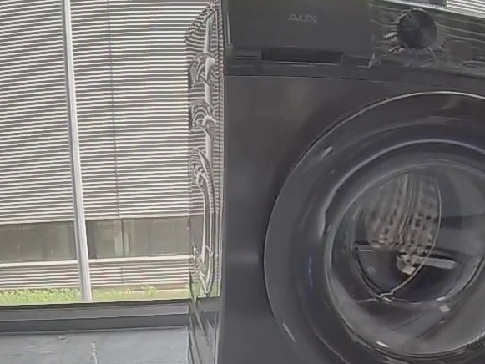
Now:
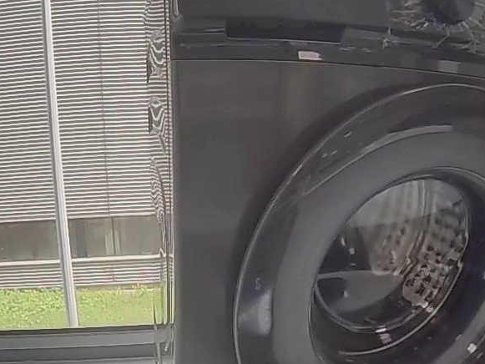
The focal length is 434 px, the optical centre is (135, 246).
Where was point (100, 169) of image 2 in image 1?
[138, 162]
